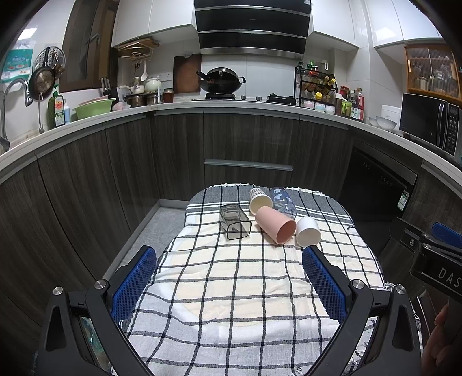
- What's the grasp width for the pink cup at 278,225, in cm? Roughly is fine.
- 7 centimeters
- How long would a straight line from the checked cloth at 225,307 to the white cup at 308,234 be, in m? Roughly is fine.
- 0.27 meters
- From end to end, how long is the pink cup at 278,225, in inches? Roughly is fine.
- 5 inches
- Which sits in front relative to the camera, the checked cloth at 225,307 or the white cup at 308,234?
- The checked cloth
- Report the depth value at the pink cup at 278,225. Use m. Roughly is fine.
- 0.41 meters
